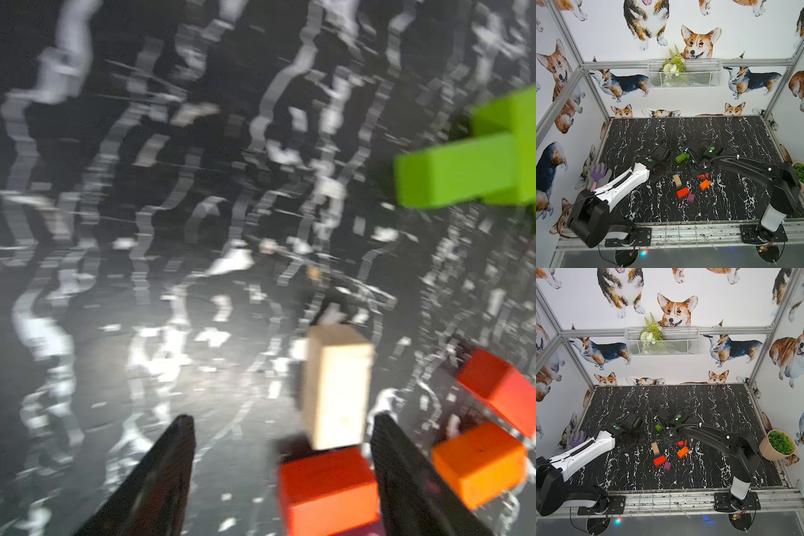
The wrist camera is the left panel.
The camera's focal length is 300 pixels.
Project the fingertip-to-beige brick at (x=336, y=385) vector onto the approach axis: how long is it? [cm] Close to 5.7 centimeters.
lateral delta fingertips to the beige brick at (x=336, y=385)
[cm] 2.8 centimeters right to line up with the beige brick at (x=336, y=385).
